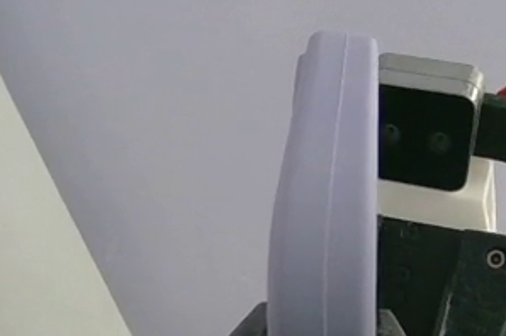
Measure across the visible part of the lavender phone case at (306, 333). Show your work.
Physical span ≈ 1.2 cm
Endpoints: (268, 333), (373, 335)
Apparent span = √((373 - 268)² + (335 - 333)²) = 105 px
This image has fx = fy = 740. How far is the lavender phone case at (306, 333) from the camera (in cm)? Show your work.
Distance from the camera = focal length · physical span / apparent span = 740 · 1.2 / 105 = 8.5 cm
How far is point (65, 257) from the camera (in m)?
0.68
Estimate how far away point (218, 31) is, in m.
0.76
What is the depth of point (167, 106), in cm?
76.6
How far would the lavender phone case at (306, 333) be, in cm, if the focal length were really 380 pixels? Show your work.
Distance from the camera = focal length · physical span / apparent span = 380 · 1.2 / 105 = 4.3 cm
